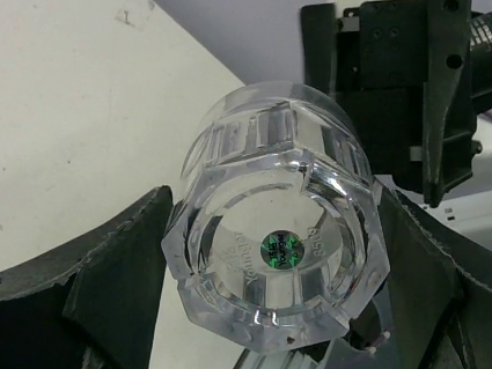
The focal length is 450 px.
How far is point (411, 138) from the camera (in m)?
0.254
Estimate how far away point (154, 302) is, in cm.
12.8
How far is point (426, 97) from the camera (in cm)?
22.8
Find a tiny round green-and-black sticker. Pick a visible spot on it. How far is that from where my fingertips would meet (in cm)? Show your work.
Where the fingertips would meet: pixel (276, 220), depth ≈ 14.8 cm
Tiny round green-and-black sticker: pixel (274, 248), depth ≈ 13.6 cm
Forward = object depth - fingertip depth = 13.6 - 14.8 = -1.2 cm
Right of the fingertips ≈ 0.0 cm
Down from the fingertips ≈ 0.6 cm
Total distance = √(forward² + right² + down²) = √((-1.2)² + 0.0² + 0.6²) = 1.3 cm
